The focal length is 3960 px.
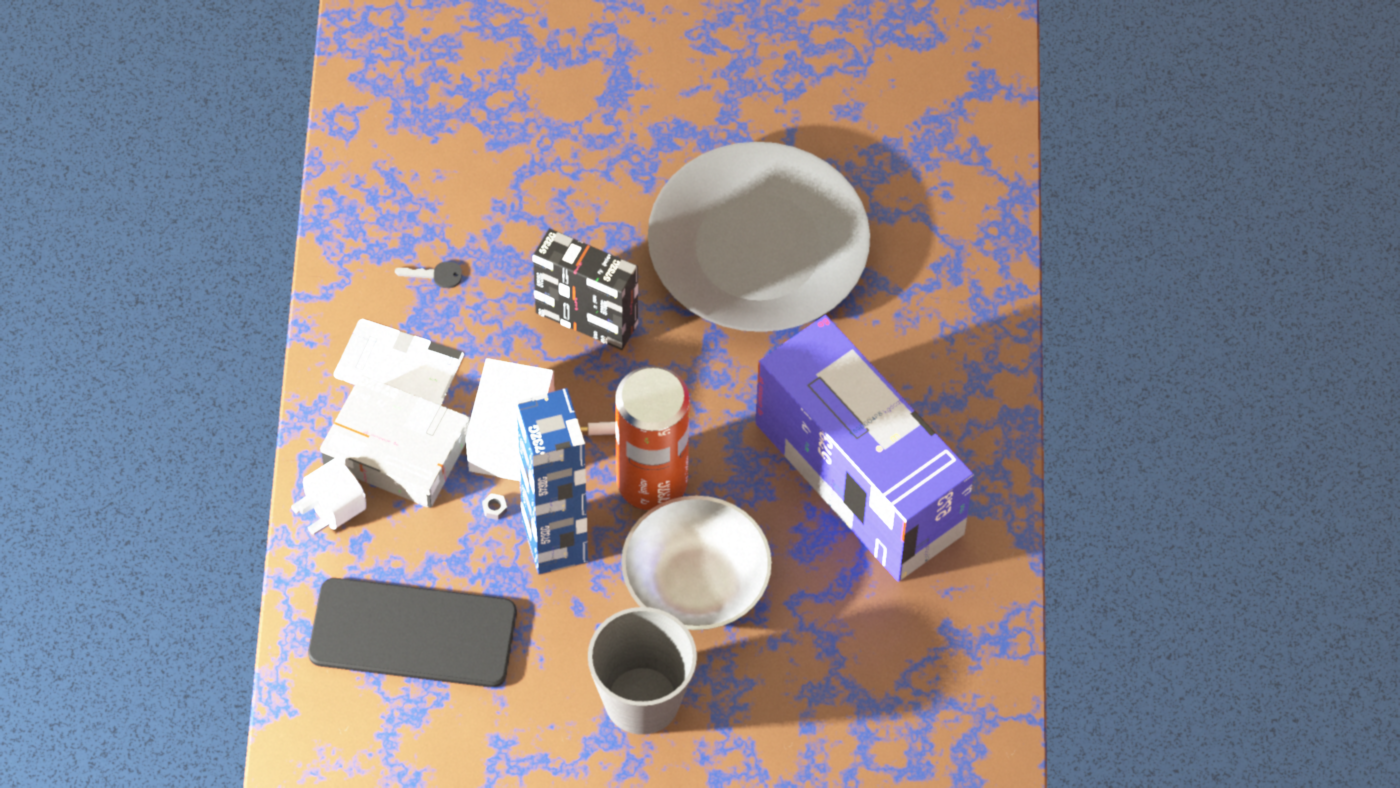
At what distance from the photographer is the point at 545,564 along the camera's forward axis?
291.6 centimetres

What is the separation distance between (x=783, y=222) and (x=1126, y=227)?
104.9cm

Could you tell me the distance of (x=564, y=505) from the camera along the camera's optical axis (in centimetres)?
284.4

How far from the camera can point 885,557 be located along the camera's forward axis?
2922 millimetres

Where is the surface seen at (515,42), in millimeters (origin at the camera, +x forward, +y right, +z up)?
(3159, -147, 280)

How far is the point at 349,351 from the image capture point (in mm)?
3018

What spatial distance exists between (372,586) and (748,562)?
0.277 metres

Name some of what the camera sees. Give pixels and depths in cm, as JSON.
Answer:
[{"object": "key", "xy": [438, 274], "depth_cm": 304.9}, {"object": "nut", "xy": [494, 500], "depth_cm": 295.3}]

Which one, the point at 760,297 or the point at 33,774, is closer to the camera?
the point at 760,297

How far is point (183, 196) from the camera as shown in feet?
13.321

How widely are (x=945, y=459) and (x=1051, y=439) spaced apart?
107.9 centimetres

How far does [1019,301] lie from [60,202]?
1.357 metres

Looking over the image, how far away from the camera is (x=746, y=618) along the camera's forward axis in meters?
2.913

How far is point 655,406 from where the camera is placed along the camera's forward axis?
2.846 m

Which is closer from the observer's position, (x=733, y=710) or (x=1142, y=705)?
(x=733, y=710)

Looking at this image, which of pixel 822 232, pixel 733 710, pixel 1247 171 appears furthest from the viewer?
pixel 1247 171

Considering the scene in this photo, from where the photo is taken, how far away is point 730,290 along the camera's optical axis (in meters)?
3.045

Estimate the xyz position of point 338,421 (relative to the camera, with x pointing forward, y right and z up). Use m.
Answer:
(2.957, -0.270, -0.021)
